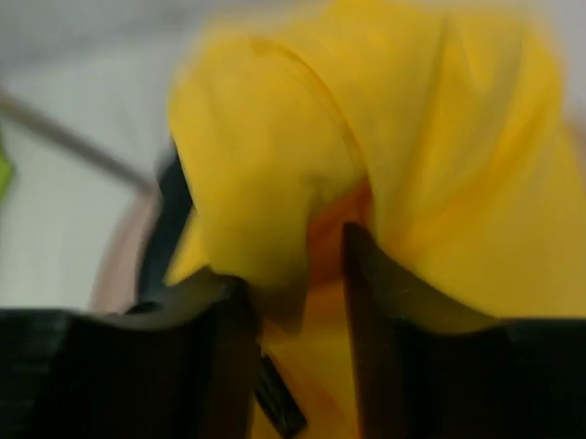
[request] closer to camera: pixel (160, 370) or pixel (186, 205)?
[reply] pixel (160, 370)
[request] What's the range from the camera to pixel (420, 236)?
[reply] 17.5 centimeters
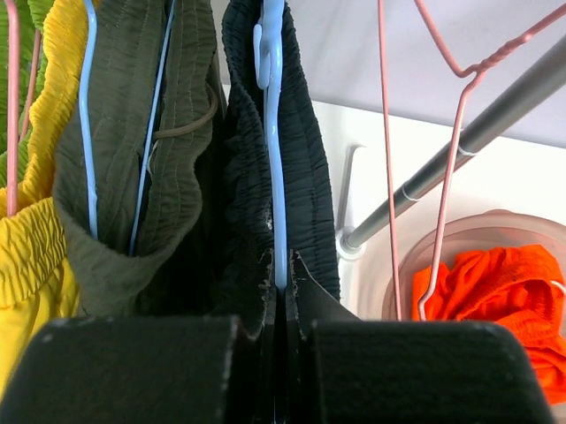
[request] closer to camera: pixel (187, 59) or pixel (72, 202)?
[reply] pixel (72, 202)
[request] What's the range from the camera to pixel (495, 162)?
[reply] 72.5 centimeters
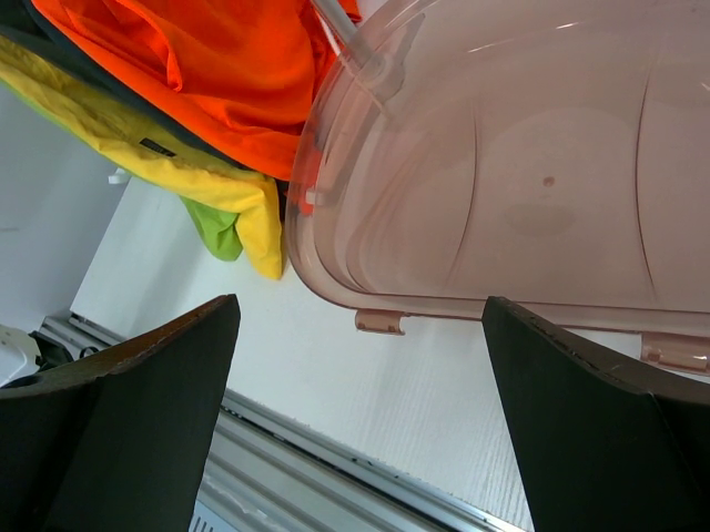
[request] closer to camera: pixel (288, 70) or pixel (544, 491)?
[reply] pixel (544, 491)
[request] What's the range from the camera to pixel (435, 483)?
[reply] 38.0 centimeters
